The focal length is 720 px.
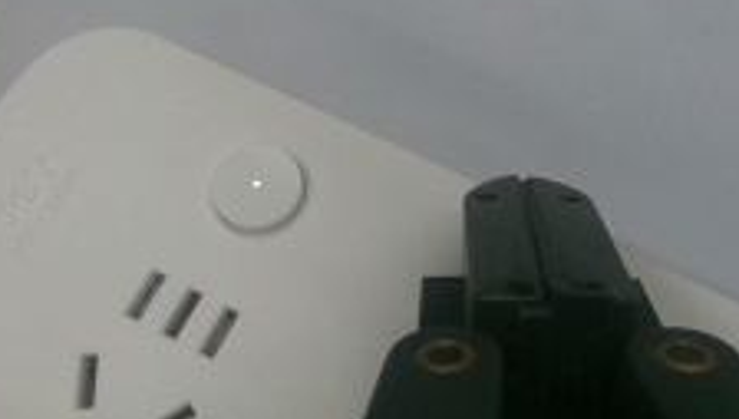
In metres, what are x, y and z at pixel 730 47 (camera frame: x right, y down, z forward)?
(0.082, -0.037, 0.154)

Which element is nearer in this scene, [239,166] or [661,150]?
[239,166]

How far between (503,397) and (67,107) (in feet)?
0.29

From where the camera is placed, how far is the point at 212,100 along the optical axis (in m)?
0.12

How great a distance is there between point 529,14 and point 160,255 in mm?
97

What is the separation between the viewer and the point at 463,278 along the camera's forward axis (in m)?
0.09

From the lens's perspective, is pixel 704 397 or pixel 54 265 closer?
pixel 704 397

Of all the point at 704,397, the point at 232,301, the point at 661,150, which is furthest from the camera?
the point at 661,150

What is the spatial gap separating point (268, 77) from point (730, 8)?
0.349 ft

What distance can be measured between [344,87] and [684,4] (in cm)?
8.1

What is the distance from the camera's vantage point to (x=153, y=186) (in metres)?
0.12

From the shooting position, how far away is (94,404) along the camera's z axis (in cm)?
10.5

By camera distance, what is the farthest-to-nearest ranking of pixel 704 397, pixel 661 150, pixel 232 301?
1. pixel 661 150
2. pixel 232 301
3. pixel 704 397

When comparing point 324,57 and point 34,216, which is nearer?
point 34,216

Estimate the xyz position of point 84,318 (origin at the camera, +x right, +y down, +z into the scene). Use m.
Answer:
(-0.041, 0.016, 0.109)

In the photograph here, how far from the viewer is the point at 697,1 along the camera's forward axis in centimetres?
15.8

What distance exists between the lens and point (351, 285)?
109 mm

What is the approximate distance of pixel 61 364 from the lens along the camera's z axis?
107mm

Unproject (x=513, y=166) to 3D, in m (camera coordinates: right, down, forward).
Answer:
(0.030, -0.009, 0.147)

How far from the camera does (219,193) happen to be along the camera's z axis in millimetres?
113

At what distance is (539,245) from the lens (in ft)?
0.27

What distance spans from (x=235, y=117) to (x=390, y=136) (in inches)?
1.61

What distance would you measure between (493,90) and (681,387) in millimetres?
99
